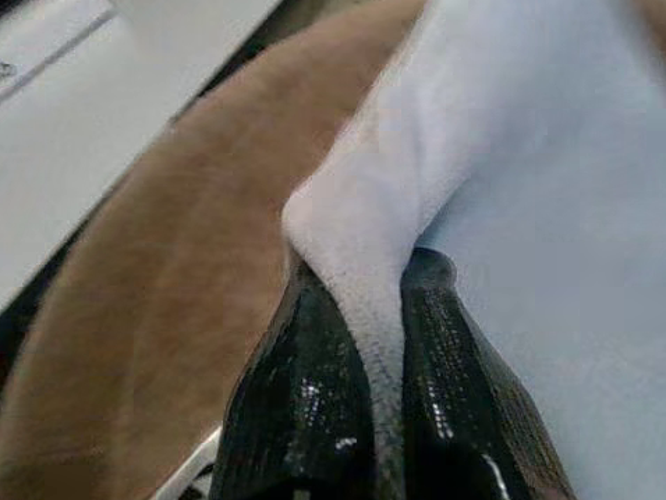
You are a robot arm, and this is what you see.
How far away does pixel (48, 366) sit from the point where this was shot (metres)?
Around 0.328 m.
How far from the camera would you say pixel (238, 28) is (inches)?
Around 22.3 in.
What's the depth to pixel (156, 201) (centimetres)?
Around 39.7 cm.
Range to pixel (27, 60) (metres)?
Around 0.677 m.
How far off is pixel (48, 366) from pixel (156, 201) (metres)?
Around 0.130 m.
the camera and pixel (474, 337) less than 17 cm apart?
Yes.
